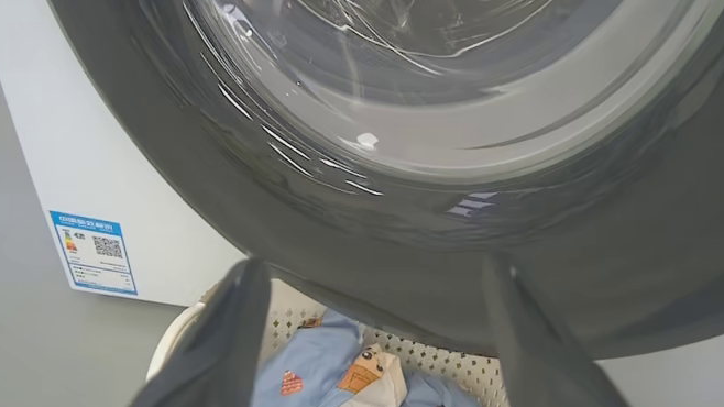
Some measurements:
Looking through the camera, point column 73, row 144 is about 0.447 m away.
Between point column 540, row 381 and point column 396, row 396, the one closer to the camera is point column 540, row 381.
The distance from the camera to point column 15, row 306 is 0.572 m.
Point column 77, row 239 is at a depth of 0.521 m.
